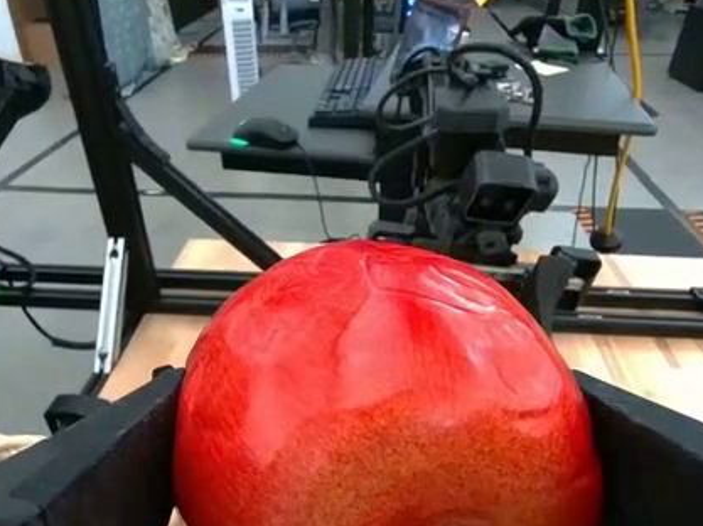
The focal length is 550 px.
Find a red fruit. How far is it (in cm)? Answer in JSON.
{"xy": [386, 464], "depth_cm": 7.3}
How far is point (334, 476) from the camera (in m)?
0.073
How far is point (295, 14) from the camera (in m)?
3.858
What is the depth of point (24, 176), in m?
3.108
